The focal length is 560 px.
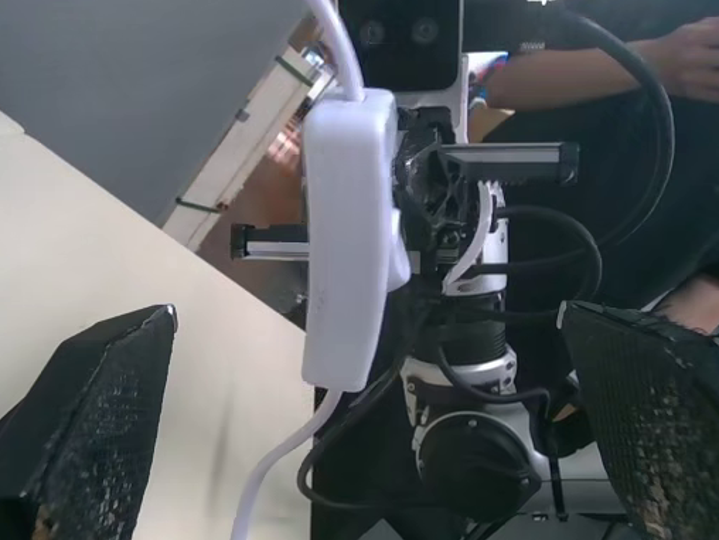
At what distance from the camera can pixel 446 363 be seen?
322 millimetres

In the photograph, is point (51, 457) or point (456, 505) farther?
point (456, 505)

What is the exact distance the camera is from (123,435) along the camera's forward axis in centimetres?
7.4

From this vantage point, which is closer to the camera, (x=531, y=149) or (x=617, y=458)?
(x=617, y=458)

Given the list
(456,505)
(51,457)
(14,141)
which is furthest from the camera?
(14,141)

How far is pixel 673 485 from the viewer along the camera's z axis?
74mm

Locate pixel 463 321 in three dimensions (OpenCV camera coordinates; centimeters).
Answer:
(5.7, 2.8, 31.5)

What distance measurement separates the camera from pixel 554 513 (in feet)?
1.140

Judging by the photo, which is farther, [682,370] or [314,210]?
[314,210]

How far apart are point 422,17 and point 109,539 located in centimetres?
18.3

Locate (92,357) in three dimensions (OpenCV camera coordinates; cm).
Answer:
(-3.4, 1.1, 7.0)

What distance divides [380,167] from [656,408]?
5.2 cm

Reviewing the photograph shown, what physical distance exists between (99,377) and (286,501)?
33.0 centimetres

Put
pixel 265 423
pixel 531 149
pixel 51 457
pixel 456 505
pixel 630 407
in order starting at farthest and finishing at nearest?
1. pixel 265 423
2. pixel 456 505
3. pixel 531 149
4. pixel 630 407
5. pixel 51 457

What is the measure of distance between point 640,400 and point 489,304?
0.235m

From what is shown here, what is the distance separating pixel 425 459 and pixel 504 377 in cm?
7.0

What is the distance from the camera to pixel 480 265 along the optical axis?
292mm

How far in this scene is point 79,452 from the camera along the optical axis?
0.203ft

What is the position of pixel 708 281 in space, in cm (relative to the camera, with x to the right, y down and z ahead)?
(47.6, 1.6, 78.7)

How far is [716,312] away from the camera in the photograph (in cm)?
78.5

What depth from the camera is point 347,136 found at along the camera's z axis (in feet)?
0.289

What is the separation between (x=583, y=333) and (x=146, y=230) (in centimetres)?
54.3

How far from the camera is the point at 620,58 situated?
22.0 centimetres
